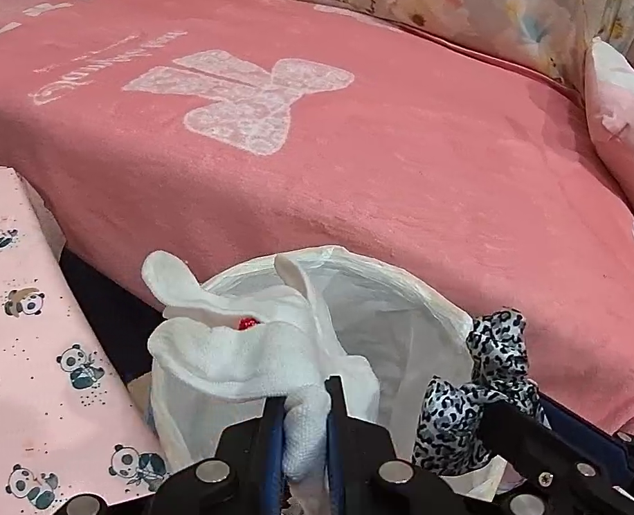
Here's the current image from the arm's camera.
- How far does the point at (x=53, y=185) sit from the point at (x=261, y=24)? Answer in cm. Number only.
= 44.6
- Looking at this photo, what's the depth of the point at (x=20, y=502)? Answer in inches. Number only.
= 6.8
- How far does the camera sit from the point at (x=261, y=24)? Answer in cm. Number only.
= 66.4
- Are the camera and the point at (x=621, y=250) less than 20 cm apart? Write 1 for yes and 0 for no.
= 0
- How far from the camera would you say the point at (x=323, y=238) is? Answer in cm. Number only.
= 36.0
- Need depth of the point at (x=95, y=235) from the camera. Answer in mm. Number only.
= 470
